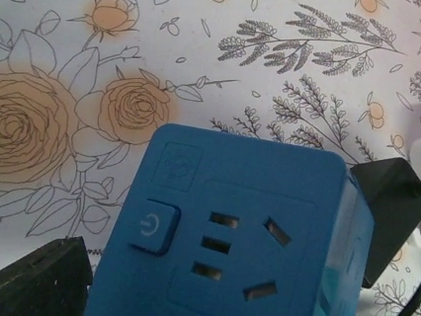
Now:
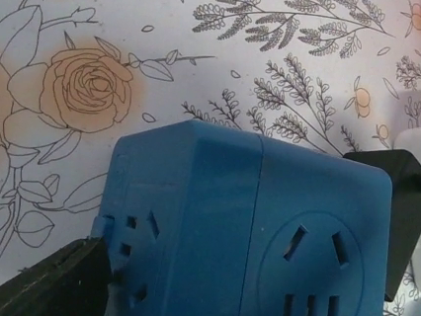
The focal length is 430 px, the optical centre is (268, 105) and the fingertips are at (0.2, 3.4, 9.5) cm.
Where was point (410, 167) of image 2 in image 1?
[404, 173]
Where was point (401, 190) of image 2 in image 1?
[394, 194]
